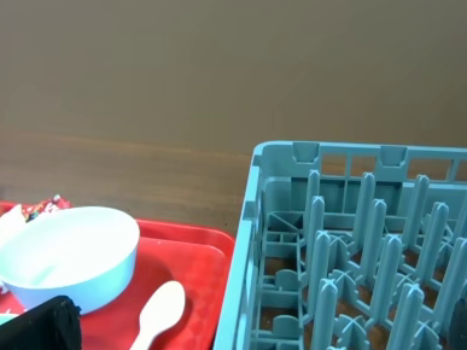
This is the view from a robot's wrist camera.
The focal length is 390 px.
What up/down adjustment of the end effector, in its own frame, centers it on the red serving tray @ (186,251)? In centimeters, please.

17.5 centimeters down.

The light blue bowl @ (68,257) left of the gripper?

Yes.

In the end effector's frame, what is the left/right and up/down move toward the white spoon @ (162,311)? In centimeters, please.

8.5 centimeters left / 16.7 centimeters down.

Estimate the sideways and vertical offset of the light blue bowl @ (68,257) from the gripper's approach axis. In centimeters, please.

19.5 centimeters left / 16.5 centimeters down.

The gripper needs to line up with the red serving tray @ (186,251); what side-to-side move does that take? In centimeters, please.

8.3 centimeters left.

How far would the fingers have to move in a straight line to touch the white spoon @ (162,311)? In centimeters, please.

25.6 centimeters.

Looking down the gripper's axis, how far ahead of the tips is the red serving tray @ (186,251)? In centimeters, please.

26.7 centimeters.

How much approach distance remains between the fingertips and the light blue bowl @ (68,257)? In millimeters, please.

242 millimeters.

